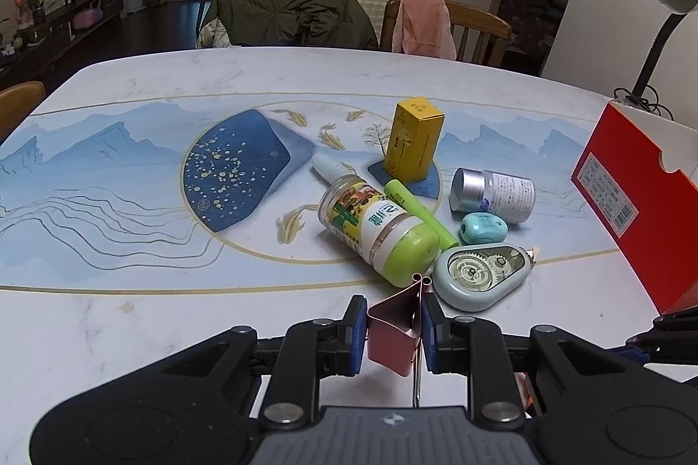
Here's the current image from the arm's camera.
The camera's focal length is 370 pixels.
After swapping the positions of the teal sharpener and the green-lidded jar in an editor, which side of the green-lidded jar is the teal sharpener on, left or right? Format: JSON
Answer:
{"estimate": "left"}
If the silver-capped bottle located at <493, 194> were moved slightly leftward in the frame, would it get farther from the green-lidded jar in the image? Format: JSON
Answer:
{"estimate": "no"}
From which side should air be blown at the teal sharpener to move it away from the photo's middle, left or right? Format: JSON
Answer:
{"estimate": "left"}
